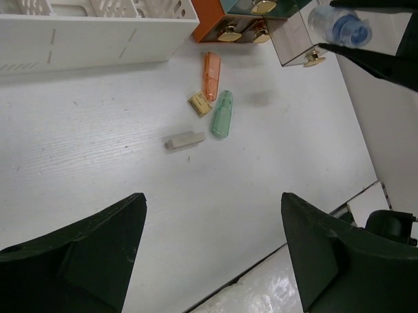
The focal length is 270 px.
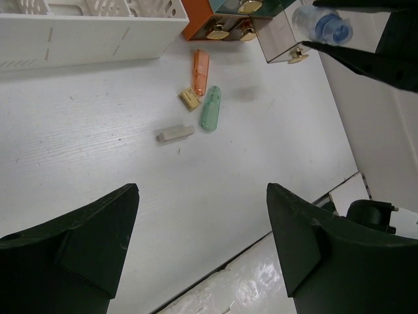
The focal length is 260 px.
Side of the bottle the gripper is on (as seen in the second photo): left
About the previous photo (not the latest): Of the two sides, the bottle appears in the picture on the right.
